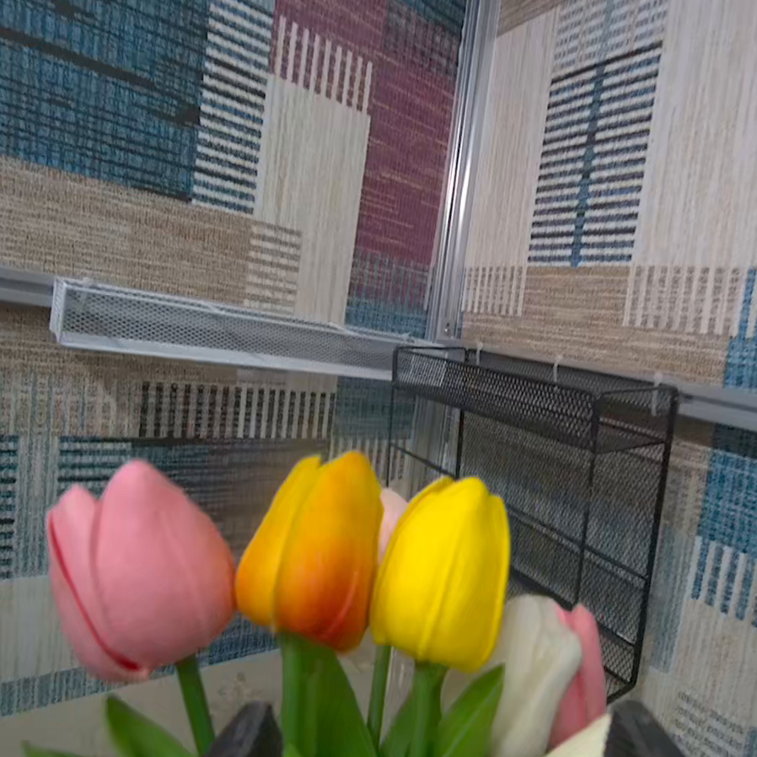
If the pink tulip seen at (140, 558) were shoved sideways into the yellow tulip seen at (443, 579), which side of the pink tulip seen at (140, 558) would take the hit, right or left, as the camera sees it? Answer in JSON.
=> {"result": "right"}
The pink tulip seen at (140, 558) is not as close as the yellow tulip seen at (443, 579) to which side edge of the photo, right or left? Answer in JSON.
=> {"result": "right"}
